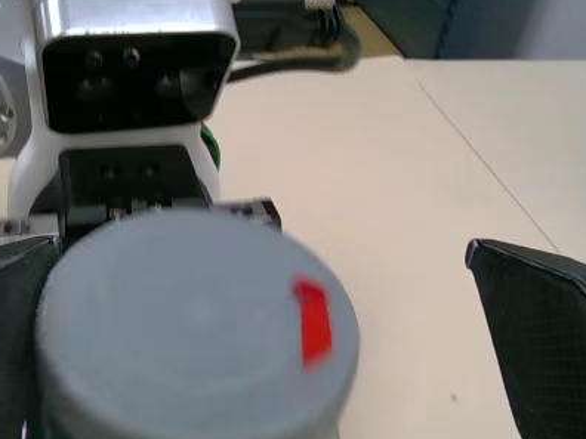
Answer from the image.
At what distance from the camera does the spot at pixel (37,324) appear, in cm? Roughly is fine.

8 centimetres

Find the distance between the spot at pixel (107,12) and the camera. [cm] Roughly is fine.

11 centimetres

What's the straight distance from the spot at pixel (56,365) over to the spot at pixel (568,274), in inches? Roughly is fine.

3 inches

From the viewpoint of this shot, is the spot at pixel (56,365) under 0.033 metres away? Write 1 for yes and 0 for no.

0

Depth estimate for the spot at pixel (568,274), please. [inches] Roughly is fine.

3 inches

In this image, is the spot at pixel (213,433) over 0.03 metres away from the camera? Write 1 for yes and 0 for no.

1

